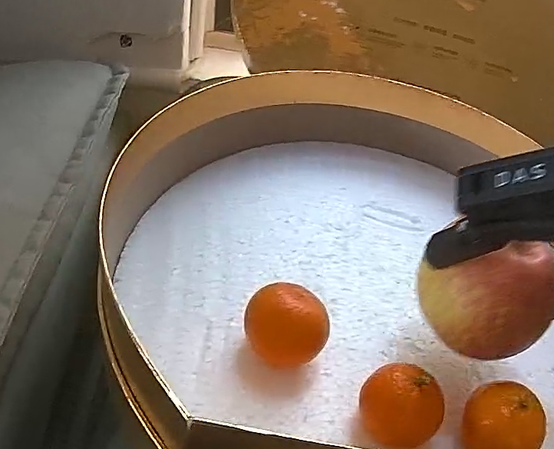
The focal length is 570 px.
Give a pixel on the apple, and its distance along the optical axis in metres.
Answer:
[491, 303], 0.256 metres

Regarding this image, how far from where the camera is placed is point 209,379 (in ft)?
0.930

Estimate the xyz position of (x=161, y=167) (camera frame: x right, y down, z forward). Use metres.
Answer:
(-0.075, -0.039, 0.372)

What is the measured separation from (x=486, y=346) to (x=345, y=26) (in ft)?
1.029

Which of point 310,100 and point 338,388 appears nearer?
point 338,388

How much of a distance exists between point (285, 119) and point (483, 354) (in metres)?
0.240

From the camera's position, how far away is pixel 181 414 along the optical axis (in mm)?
201

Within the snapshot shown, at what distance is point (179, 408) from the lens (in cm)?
20.1

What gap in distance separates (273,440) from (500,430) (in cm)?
13.2

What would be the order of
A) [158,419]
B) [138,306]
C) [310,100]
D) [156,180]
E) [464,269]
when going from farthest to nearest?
1. [310,100]
2. [156,180]
3. [138,306]
4. [464,269]
5. [158,419]

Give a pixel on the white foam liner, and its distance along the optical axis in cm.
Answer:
(288, 222), 38.7 cm

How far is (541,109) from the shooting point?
0.494 m

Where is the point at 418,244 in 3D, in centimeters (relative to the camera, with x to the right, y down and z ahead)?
(10.0, 1.1, 39.6)

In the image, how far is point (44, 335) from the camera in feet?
1.179

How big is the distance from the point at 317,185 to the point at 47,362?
0.230 m

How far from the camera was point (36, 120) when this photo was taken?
1.434ft

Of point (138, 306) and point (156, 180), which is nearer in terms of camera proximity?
point (138, 306)

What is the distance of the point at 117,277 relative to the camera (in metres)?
0.326

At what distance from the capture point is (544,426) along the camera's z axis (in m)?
0.265

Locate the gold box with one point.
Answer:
(126, 184)
